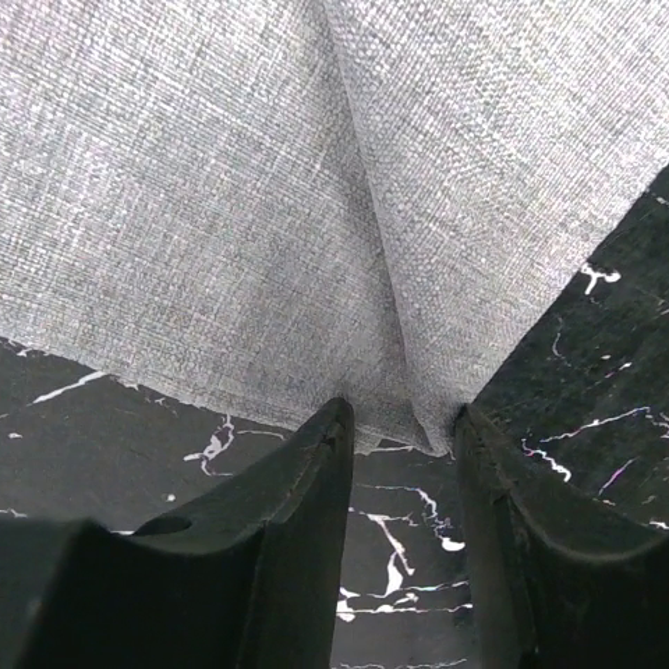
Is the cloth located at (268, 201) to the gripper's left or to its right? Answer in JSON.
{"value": "left"}
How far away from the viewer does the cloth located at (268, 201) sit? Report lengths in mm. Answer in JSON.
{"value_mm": 119}
